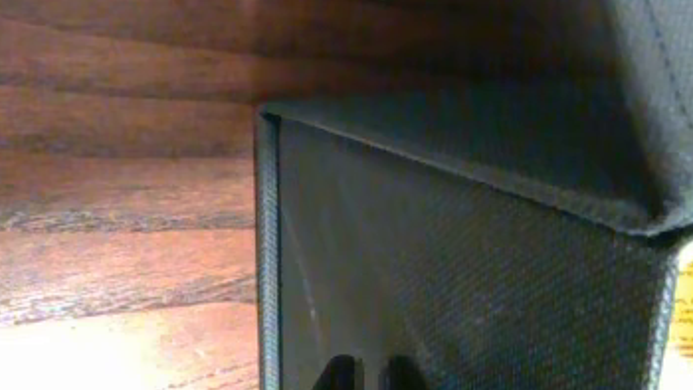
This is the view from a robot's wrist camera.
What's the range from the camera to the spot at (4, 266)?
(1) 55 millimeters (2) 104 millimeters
2
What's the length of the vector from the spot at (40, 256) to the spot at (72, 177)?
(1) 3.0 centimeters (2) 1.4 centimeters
2
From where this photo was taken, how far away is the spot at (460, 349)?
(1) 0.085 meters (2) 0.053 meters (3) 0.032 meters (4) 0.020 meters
1
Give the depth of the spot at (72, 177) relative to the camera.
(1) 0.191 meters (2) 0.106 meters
2
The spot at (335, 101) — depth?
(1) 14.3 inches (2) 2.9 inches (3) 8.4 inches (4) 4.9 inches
4
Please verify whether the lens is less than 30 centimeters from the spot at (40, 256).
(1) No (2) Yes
2
